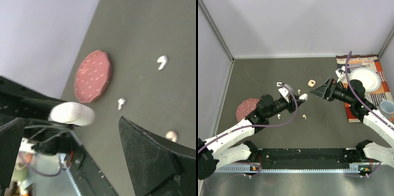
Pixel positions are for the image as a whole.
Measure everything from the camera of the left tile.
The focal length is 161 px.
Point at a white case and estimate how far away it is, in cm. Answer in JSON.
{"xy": [72, 113], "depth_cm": 18.3}
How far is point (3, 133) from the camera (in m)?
0.10
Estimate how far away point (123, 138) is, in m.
0.14
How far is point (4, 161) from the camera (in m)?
0.11
